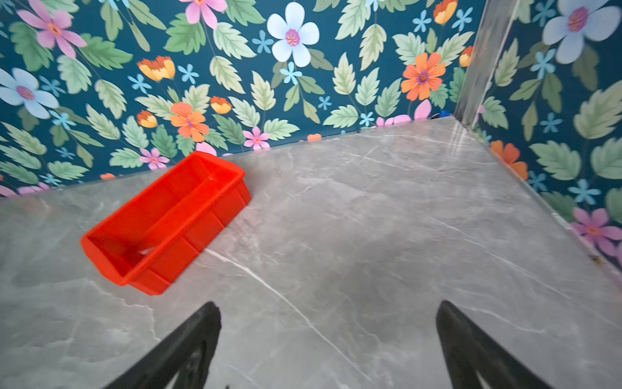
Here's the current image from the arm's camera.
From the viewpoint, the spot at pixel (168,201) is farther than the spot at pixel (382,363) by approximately one hundred sixty-eight millimetres.
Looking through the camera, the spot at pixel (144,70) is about three hundred ninety-four millimetres away.
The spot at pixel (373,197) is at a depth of three hundred forty-nine millimetres.
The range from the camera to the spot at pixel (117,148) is four hundred eighty-five millimetres.
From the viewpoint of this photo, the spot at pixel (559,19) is two hundred eighty-nine millimetres away.
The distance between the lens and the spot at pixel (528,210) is two hundred ninety-two millimetres.
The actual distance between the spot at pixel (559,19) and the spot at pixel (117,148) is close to eight hundred two millimetres.
